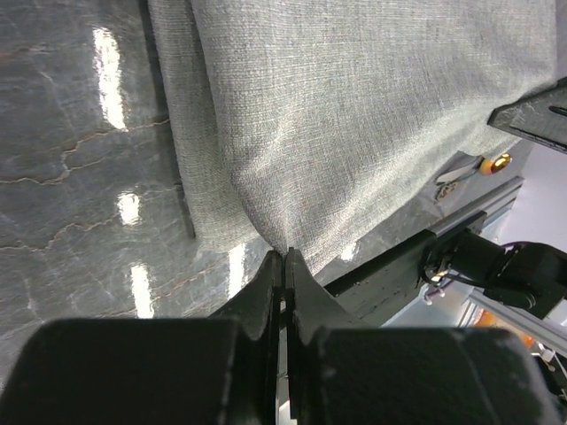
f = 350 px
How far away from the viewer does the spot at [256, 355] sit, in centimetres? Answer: 5 centimetres
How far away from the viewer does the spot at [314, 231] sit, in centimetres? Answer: 17 centimetres
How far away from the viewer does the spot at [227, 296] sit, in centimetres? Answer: 23 centimetres
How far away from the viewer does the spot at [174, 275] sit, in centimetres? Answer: 19 centimetres
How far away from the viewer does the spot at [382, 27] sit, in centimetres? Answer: 19 centimetres
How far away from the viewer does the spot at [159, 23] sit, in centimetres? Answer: 13 centimetres
